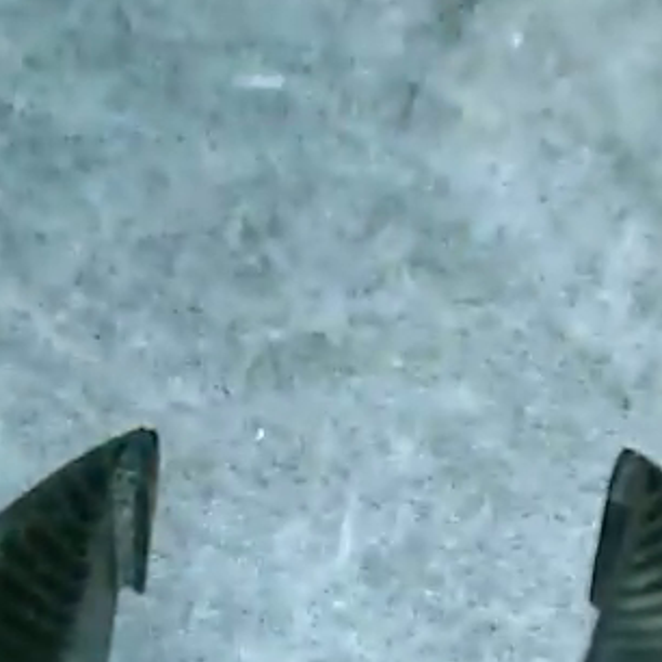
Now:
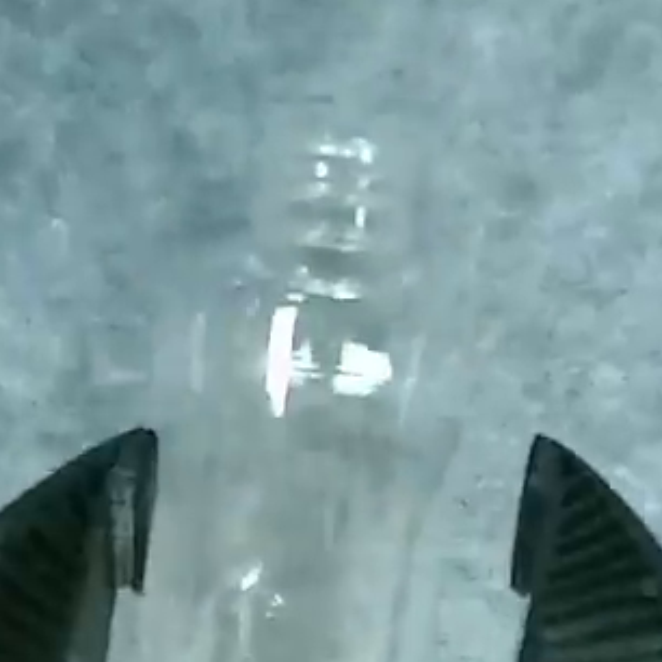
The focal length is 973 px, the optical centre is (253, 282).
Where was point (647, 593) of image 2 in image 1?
on the gripper
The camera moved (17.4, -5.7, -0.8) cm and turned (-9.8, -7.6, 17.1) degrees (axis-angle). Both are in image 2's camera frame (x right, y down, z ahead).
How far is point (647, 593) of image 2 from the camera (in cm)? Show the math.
Same point in image 1: it moves with the camera, so can't triangulate
Depth ≈ 9.6 cm
